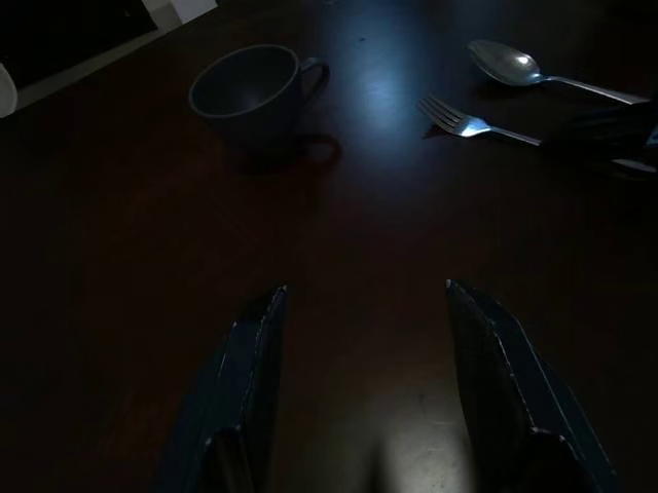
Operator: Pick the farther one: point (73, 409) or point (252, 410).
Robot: Point (73, 409)
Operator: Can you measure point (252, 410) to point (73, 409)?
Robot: Approximately 26.1 centimeters
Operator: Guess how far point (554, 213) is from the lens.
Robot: Approximately 26.9 centimeters
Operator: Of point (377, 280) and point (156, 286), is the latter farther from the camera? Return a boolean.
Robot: True
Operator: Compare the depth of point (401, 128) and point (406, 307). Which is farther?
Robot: Point (401, 128)
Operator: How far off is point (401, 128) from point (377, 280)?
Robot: Approximately 14.9 centimeters
